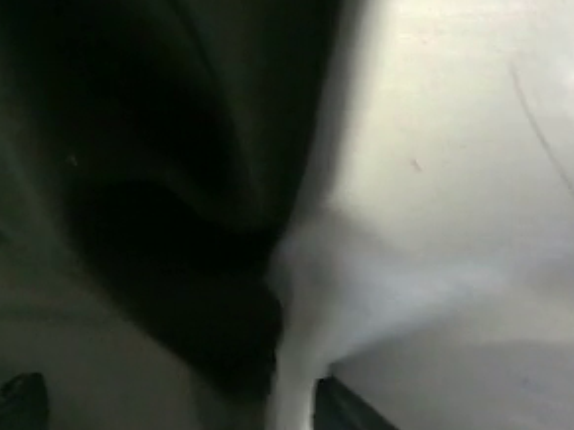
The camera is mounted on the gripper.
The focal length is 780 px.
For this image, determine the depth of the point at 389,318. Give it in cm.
Around 12.6 cm
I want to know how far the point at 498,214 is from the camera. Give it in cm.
Around 10.3 cm
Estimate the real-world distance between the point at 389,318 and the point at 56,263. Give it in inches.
Around 2.4 in
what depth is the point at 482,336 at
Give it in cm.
Around 11.6 cm
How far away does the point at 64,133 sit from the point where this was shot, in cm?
Around 11.8 cm
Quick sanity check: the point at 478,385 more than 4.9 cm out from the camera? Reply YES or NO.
YES
